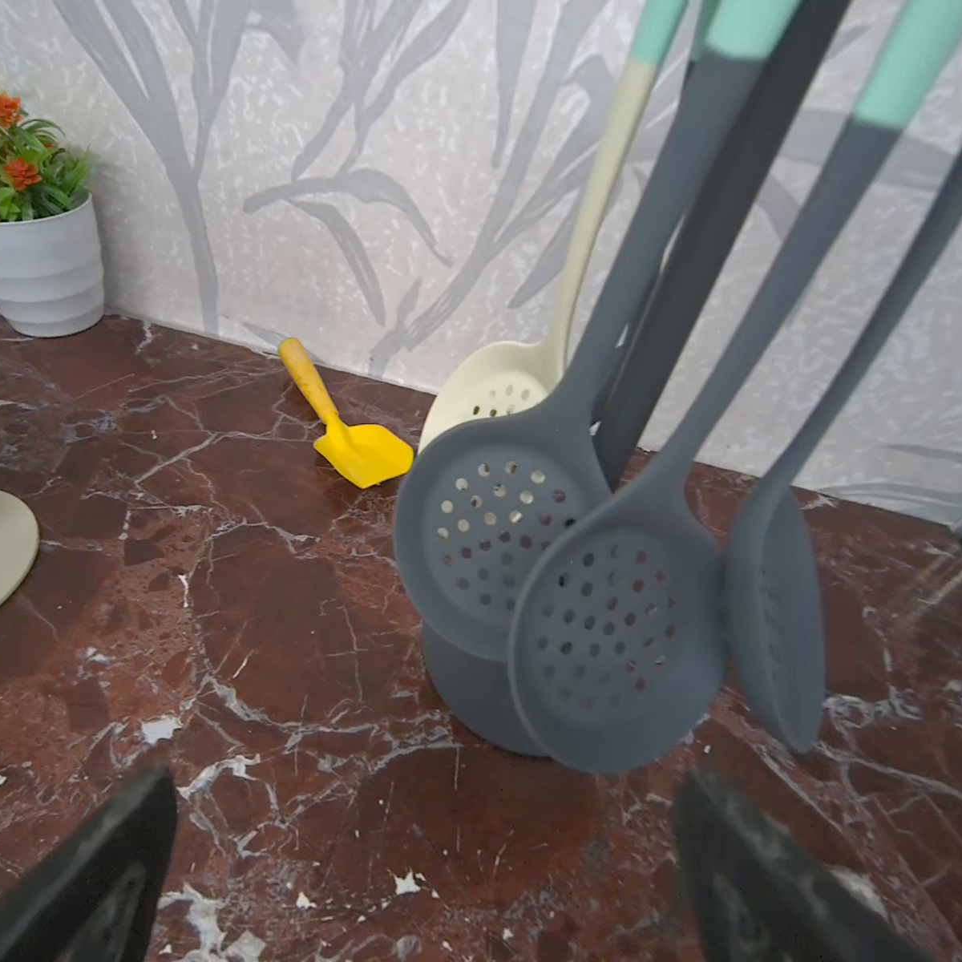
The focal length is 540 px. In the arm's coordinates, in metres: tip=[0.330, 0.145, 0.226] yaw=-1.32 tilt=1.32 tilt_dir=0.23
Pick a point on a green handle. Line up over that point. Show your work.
Green handle: at (943, 31)
Where the gripper would land: below the picture
Gap right in the picture ≈ 0.100 m
Gap up in the picture ≈ 0.105 m
Picture right, in the arm's axes = (cos(yaw), sin(yaw)) = (cos(-1.32), sin(-1.32)) = (0.248, -0.969)
Picture up, in the arm's axes = (-sin(yaw), cos(yaw)) = (0.969, 0.248)
Move = gap right * picture right + gap up * picture up = 0.100 * (0.248, -0.969) + 0.105 * (0.969, 0.248) = (0.127, -0.071) m
Goal = tip + move = (0.330, 0.145) + (0.127, -0.071) = (0.457, 0.074) m
Distance to move = sqrt(0.127^2 + (-0.071)^2) = 0.145 m
Lined up before the move (within 0.02 m)? 0.145 >= 0.02, so no
